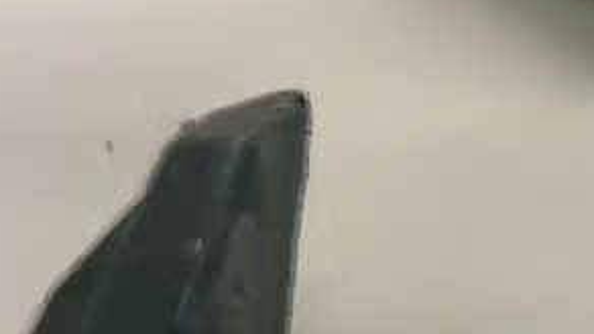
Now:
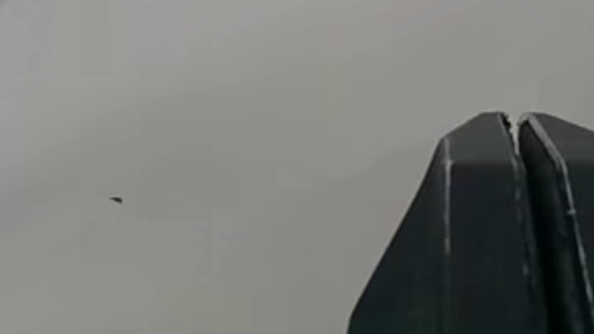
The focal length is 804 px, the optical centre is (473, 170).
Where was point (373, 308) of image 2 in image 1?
on the gripper
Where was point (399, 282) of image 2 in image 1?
on the gripper
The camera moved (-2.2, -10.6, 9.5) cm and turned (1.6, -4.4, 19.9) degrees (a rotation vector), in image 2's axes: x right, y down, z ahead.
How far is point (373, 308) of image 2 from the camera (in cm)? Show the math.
Same point in image 1: it moves with the camera, so can't triangulate
Depth by eye ≈ 6.5 cm
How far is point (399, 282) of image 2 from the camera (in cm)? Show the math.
Same point in image 1: it moves with the camera, so can't triangulate
Depth by eye ≈ 6.6 cm
